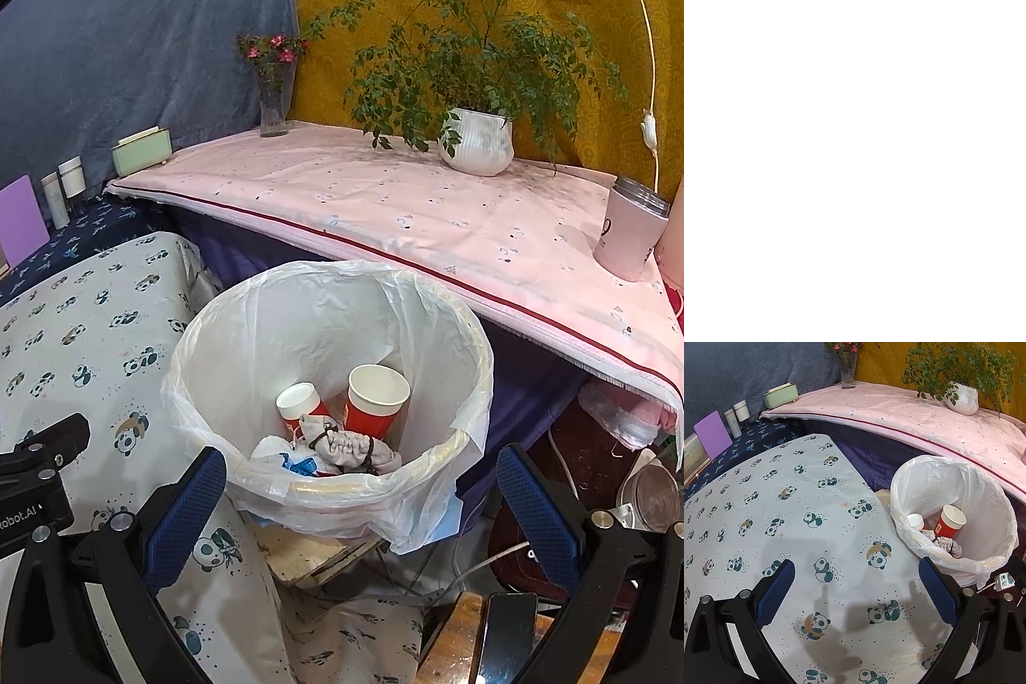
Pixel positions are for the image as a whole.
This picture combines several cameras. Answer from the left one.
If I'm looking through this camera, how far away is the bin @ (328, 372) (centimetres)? 43 cm
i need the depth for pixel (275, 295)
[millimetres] 343 mm
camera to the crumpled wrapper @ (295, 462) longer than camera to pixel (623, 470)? nope
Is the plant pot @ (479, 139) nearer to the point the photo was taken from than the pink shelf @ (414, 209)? nope
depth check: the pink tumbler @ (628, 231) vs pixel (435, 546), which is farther pixel (435, 546)
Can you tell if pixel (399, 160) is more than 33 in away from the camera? nope
